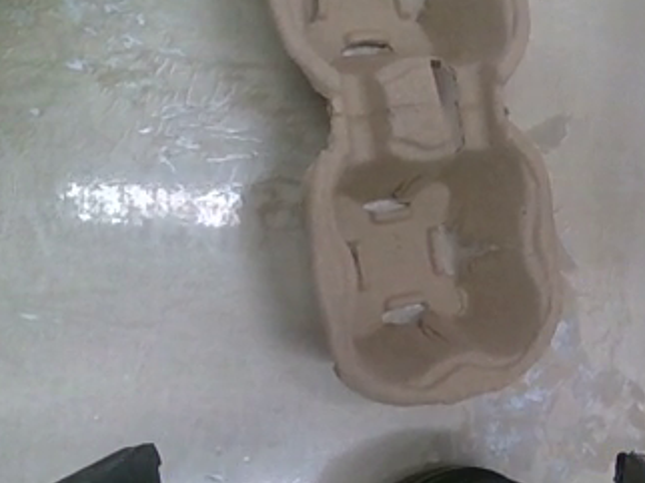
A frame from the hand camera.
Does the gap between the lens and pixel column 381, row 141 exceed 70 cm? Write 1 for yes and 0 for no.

0

